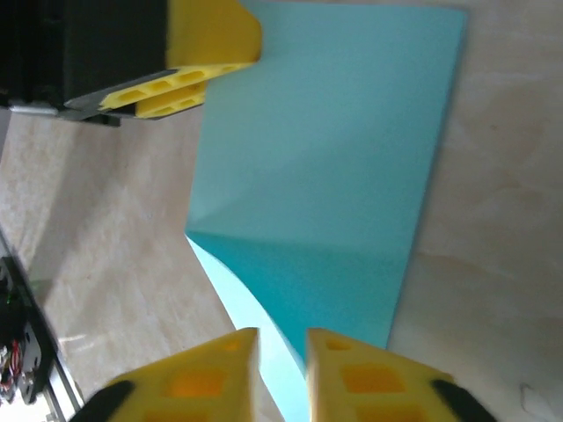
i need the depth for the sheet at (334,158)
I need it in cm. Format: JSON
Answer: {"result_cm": 13.8}
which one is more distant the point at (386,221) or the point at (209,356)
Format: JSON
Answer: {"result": "point at (386,221)"}
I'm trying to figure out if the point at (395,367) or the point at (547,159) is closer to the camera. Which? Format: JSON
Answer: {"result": "point at (395,367)"}
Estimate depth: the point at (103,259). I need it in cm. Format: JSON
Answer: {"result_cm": 28.6}
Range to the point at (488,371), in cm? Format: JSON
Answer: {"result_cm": 11.1}
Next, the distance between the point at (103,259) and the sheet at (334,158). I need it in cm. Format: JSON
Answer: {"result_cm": 23.3}
